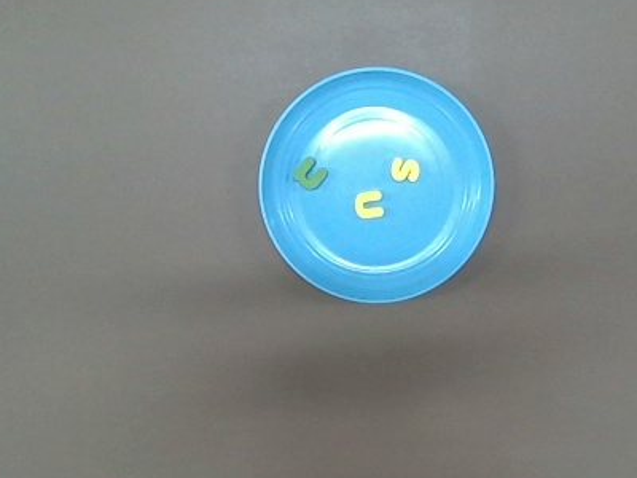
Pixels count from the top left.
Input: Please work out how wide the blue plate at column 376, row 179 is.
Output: The blue plate at column 376, row 179: about 19.7 centimetres.
